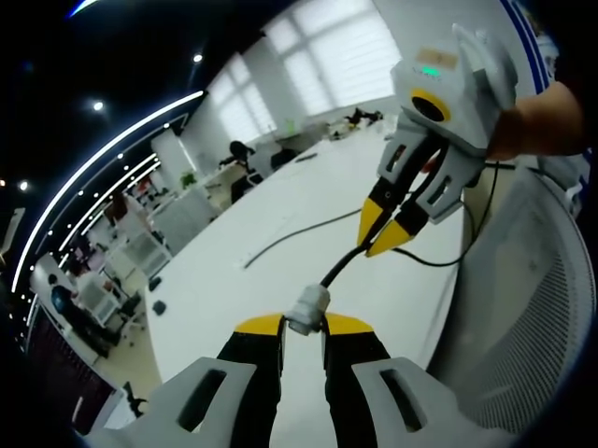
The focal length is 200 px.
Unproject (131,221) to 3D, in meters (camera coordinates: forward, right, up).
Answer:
(1.812, -2.153, 0.054)

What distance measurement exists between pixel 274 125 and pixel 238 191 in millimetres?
1239

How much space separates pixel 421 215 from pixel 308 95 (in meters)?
2.675

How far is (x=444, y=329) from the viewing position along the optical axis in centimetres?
23.0

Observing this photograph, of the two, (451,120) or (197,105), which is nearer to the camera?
(451,120)

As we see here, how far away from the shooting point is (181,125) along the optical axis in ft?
13.249

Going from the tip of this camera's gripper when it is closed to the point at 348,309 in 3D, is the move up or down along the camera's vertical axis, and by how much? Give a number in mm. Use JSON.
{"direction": "down", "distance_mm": 101}

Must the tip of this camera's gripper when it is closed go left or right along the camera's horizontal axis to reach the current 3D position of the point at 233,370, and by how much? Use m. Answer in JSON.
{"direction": "left", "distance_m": 0.027}

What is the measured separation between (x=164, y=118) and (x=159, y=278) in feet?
13.777

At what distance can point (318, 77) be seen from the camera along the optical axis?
76.94 inches

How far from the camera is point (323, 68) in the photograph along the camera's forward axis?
1.834 m

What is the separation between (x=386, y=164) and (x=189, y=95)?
14.338ft

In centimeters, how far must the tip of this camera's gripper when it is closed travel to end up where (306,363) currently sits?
25.2

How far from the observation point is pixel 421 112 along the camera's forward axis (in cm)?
9.2

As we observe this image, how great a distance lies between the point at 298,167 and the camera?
48.26 inches

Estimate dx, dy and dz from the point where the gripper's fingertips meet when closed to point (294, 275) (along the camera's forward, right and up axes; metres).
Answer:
(0.367, -0.021, -0.066)

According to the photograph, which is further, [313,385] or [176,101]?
[176,101]

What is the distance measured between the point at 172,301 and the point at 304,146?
2.368 meters

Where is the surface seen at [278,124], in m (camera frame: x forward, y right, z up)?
(2.747, -0.352, 1.556)

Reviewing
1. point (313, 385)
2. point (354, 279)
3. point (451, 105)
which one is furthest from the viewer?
point (354, 279)

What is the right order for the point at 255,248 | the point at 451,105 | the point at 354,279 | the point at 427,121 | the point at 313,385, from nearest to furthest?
the point at 451,105, the point at 427,121, the point at 313,385, the point at 354,279, the point at 255,248

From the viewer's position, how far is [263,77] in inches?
90.45

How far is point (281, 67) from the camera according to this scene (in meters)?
2.063

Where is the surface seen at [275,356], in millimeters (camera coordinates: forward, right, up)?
(66, -11, -52)

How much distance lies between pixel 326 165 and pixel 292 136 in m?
1.689

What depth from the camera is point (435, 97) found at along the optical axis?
7.1 centimetres

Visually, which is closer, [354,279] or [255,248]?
[354,279]
